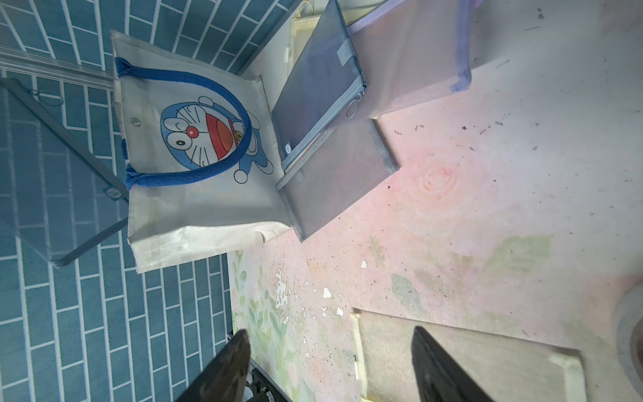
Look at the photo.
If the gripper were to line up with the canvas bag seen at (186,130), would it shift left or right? Left.
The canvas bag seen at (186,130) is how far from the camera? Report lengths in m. Approximately 0.345 metres.
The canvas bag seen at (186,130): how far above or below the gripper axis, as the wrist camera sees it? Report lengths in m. Up: 0.032 metres.
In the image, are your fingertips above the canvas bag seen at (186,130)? No.
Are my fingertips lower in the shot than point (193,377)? No.
